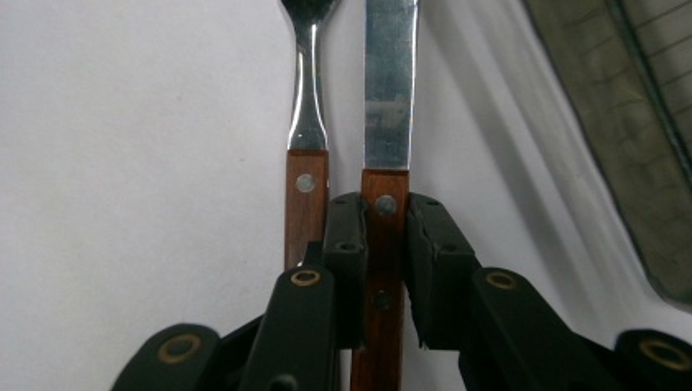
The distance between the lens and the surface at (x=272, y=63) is 12 centimetres.
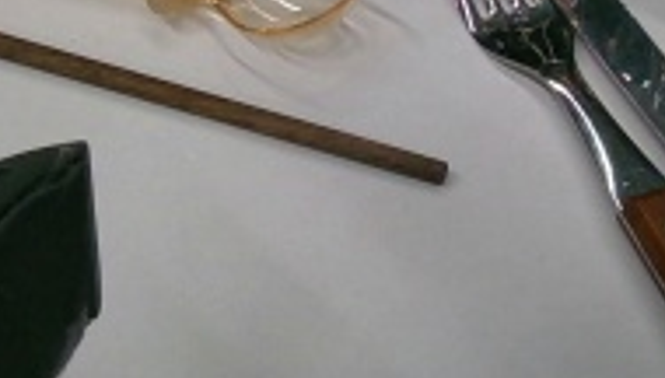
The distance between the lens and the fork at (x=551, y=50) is 18 centimetres.
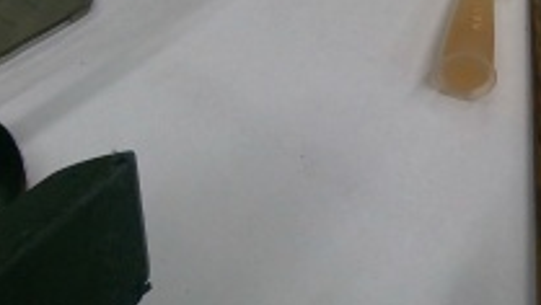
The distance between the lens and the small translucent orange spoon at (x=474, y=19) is 20 centimetres.
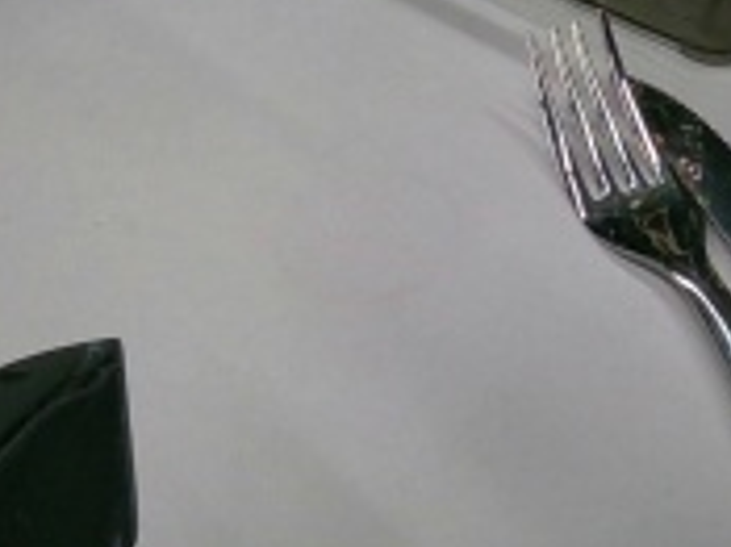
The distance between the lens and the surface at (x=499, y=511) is 14 centimetres.
